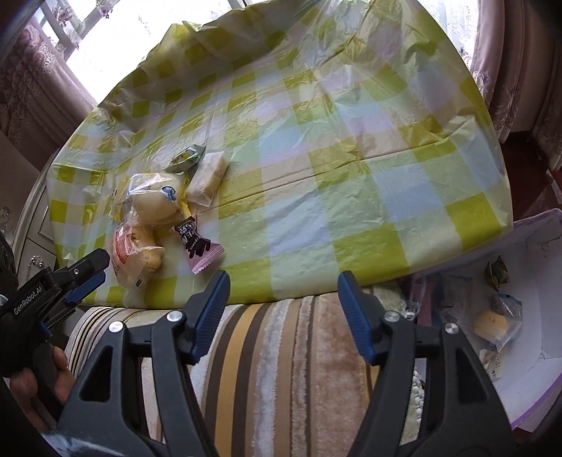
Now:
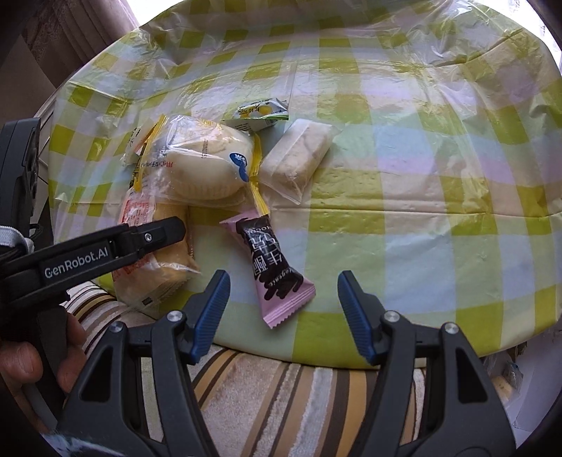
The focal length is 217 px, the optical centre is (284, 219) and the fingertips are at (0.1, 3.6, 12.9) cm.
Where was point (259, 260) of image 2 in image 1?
[184, 238]
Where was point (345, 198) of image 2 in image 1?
[238, 193]
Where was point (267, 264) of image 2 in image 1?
[188, 238]
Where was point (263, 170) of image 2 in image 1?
[188, 193]
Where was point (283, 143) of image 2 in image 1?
[198, 173]
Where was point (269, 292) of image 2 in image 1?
[191, 253]
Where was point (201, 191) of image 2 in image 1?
[153, 214]
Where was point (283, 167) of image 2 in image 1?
[198, 187]
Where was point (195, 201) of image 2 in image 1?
[154, 222]
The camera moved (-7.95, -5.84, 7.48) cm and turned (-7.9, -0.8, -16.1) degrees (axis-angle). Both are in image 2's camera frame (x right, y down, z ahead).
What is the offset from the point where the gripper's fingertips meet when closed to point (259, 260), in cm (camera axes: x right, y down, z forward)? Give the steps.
Match in image 1: (184, 238)
Lens distortion: small
Corrected for the turn = (184, 238) rotated by (7.9, 0.8, 16.1) degrees = (190, 180)
Shift in y = 180 - 260 = -80 px
Pixels from centre = 180 - 219 = -39 px
Depth = (focal length · move down - pixels from centre · move ahead) / shift = (217 · (-5.84) - (-39) · 7.48) / (-80) = (-1267.28 - (-291.72)) / (-80) = -975.56 / (-80) = 12.2 cm
Right of the camera = (x - centre x) · depth / focal length = (259 - 284) · 12.2 / 217 = -1.4 cm
Down from the camera = (y - centre y) · depth / focal length = (260 - 219) · 12.2 / 217 = 2.3 cm
From the fingertips = (right, down, depth) - fingertips = (-1.4, 2.3, 12.2) - (0.1, 3.6, 12.9) = (-1.5, -1.3, -0.7) cm
Between the fingers? maybe
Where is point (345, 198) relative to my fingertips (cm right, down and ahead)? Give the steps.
Match in image 1: (238, 193)
Lens distortion: small
Corrected for the turn = (238, 193) rotated by (7.9, 0.8, 16.1) degrees = (253, 151)
Shift in x = 253 - 345 = -92 px
Pixels from centre = 253 - 284 = -31 px
Depth = (focal length · move right - pixels from centre · move ahead) / shift = (217 · (-7.95) - (-31) · 7.48) / (-92) = (-1725.15 - (-231.88)) / (-92) = -1493.27 / (-92) = 16.2 cm
Right of the camera = (x - centre x) · depth / focal length = (345 - 284) · 16.2 / 217 = 4.6 cm
Down from the camera = (y - centre y) · depth / focal length = (198 - 219) · 16.2 / 217 = -1.6 cm
From the fingertips = (right, down, depth) - fingertips = (4.6, -1.6, 16.2) - (0.1, 3.6, 12.9) = (4.5, -5.2, 3.3) cm
Between the fingers? no
